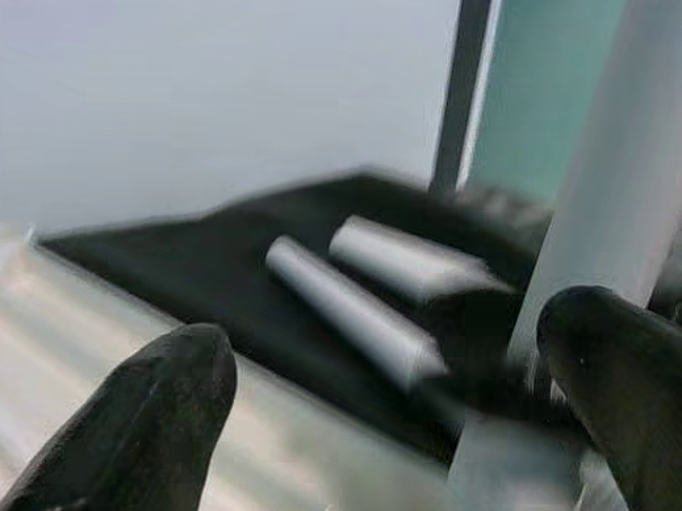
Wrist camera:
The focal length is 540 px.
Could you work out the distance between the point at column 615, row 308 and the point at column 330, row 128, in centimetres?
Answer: 71.3 centimetres
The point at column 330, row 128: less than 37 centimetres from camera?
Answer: nope
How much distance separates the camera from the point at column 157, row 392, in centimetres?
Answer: 7.1 centimetres
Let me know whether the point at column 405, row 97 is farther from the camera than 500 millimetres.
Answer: yep
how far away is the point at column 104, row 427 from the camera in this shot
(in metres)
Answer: 0.064 metres
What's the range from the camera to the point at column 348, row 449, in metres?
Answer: 0.297 metres
